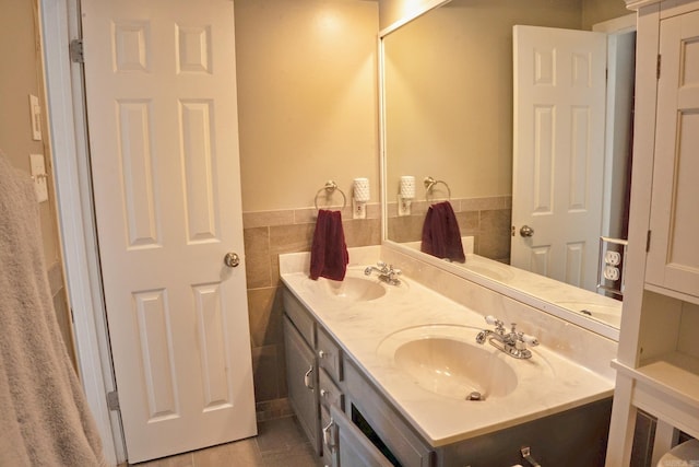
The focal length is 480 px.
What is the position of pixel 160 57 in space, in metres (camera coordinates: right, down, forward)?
(-0.78, -0.73, 1.99)

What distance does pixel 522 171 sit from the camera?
1.63 m

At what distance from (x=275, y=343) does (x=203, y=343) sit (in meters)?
0.39

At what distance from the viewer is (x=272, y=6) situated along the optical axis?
2.26 m

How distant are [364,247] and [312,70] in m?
0.93

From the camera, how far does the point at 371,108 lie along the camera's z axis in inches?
97.7

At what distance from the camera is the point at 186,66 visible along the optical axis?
203 cm

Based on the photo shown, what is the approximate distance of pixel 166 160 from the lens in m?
2.05

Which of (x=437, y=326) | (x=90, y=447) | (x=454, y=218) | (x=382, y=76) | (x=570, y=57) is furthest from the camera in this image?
(x=382, y=76)

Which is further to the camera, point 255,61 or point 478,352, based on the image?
point 255,61

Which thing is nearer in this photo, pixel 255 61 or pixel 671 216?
pixel 671 216

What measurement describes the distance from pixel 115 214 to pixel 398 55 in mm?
1490

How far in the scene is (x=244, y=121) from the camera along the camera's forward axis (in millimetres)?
2279

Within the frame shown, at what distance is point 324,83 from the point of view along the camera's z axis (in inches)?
93.7

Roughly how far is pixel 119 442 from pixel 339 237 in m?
1.39

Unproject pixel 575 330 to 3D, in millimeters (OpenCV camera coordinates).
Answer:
(635, 274, 1357)

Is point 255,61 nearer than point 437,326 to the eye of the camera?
No

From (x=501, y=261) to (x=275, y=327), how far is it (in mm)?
1247

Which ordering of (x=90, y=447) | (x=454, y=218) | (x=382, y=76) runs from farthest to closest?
(x=382, y=76) → (x=454, y=218) → (x=90, y=447)

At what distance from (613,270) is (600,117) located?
1.34 feet

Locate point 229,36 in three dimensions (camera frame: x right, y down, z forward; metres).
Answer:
(-0.51, -0.84, 2.07)

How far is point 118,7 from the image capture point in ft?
6.28

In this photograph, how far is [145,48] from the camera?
1.98 meters
